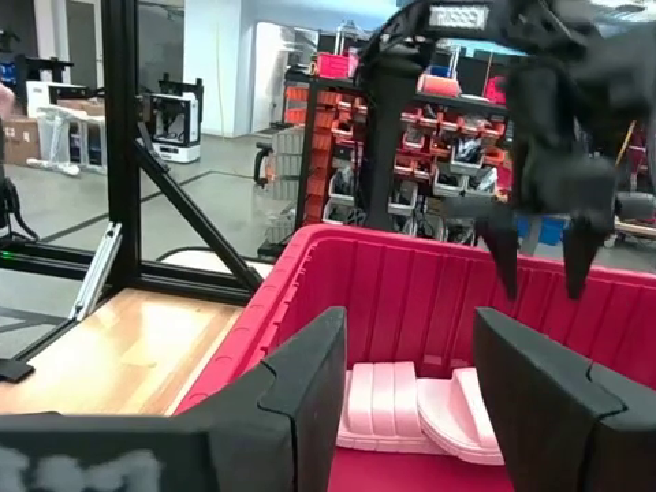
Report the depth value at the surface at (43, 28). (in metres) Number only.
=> 4.76
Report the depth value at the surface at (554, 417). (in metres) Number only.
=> 0.07
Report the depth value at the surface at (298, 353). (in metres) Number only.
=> 0.08
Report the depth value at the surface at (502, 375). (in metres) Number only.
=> 0.08
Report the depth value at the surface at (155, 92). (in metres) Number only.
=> 5.25
